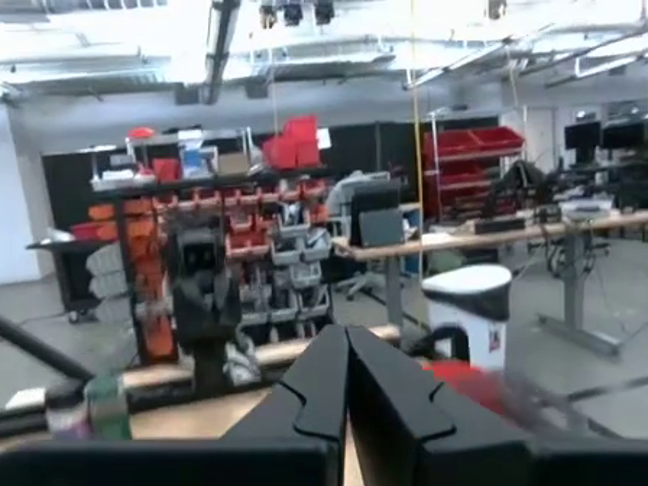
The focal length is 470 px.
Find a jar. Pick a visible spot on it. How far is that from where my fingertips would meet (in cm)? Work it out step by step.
Where the fingertips would meet: pixel (342, 342), depth ≈ 10.9 cm
Jar: pixel (65, 402), depth ≈ 56.1 cm
Ahead = object depth - fingertip depth = 56.1 - 10.9 = 45.2 cm
Right of the fingertips ≈ -29.0 cm
Down from the fingertips ≈ 15.0 cm
Distance = √(ahead² + right² + down²) = √(45.2² + (-29.0)² + 15.0²) = 55.8 cm
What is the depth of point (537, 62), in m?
5.079
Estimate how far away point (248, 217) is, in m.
2.391
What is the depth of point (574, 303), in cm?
291.2
